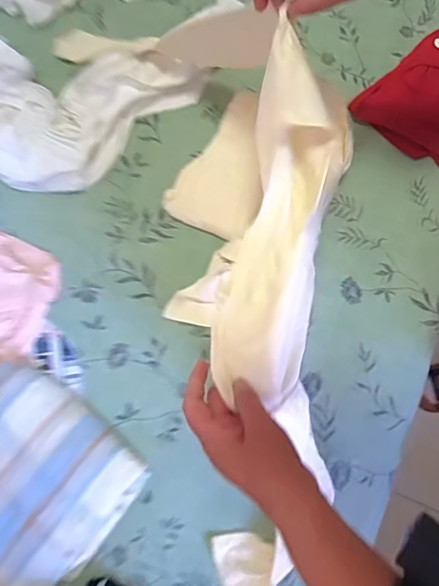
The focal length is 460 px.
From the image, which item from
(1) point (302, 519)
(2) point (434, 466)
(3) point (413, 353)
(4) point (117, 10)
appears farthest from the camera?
(2) point (434, 466)

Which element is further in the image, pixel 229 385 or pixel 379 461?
pixel 379 461

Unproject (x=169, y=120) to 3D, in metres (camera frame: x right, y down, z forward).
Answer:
(-0.084, -0.295, 0.766)

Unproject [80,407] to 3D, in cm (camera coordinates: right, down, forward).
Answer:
(-19.6, 15.8, 76.0)

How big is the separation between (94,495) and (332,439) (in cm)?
34.2

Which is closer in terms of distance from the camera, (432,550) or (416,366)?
(432,550)

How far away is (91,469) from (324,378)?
349 mm

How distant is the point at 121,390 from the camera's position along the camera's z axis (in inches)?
30.38

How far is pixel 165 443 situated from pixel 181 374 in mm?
103

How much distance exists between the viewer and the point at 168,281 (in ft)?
2.493

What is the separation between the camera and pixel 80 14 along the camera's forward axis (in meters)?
0.779

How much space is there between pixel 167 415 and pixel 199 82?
1.762 ft

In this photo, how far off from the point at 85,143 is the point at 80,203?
3.81 inches

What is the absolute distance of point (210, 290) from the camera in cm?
71.5

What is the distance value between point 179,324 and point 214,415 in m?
0.347

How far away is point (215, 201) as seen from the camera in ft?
2.369

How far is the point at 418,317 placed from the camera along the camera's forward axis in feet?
2.296

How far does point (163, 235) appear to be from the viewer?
2.514 ft

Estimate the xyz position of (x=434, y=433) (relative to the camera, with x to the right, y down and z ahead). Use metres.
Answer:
(0.581, 0.368, 1.250)

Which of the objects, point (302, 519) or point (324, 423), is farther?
point (324, 423)

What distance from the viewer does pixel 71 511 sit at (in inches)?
28.89

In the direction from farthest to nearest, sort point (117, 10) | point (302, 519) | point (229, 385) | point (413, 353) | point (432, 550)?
point (117, 10), point (413, 353), point (229, 385), point (302, 519), point (432, 550)

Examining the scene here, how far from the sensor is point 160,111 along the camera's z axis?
0.761 meters
